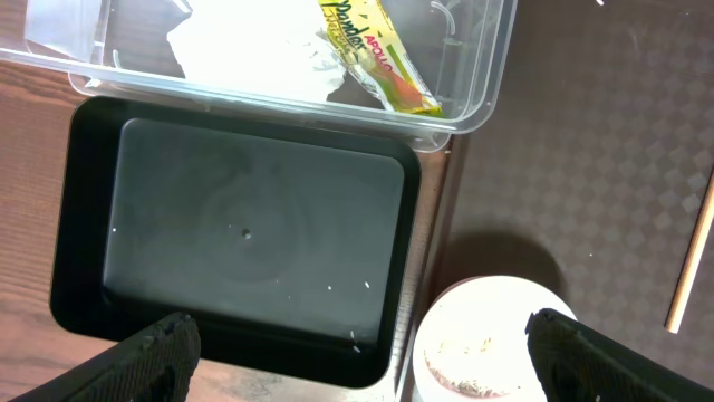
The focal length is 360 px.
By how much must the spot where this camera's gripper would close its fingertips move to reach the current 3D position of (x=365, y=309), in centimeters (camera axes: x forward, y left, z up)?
(21.0, -0.6, -5.7)

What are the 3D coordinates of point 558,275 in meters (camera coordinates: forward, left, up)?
(0.292, -0.161, -0.060)

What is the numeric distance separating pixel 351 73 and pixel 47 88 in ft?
0.93

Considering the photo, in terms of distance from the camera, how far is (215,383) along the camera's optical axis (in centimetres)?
32.1

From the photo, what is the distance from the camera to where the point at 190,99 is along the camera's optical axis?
0.28 metres

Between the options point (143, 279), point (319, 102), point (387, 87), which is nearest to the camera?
point (319, 102)

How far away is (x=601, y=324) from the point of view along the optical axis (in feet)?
0.95

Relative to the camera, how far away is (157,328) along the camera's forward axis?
0.08 meters

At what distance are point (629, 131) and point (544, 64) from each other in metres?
0.09

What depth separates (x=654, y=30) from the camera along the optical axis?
0.28 m

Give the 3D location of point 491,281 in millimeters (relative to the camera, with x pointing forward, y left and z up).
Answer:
(256, -93, -57)

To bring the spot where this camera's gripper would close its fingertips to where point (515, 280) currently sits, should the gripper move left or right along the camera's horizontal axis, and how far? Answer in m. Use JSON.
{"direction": "right", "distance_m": 0.111}

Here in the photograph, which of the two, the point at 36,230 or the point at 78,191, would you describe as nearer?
the point at 78,191

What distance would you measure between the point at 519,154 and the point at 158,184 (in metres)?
0.30

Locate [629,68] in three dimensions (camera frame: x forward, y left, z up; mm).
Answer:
(283, -213, 105)

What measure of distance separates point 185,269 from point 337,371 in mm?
157

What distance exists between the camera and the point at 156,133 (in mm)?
312

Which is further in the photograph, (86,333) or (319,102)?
(86,333)

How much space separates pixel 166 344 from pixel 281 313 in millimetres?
234

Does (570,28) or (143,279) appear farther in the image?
(143,279)

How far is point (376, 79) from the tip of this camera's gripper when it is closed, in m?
0.20

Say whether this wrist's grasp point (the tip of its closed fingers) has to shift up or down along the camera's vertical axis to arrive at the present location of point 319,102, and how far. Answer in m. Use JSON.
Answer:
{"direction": "up", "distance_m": 0.090}

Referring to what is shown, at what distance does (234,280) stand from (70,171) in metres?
0.15

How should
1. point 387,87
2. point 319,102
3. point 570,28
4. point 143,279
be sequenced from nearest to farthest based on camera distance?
point 319,102
point 387,87
point 570,28
point 143,279

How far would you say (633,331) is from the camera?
0.29m

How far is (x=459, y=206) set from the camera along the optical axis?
0.30 m

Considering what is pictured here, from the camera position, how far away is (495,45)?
19.0 cm
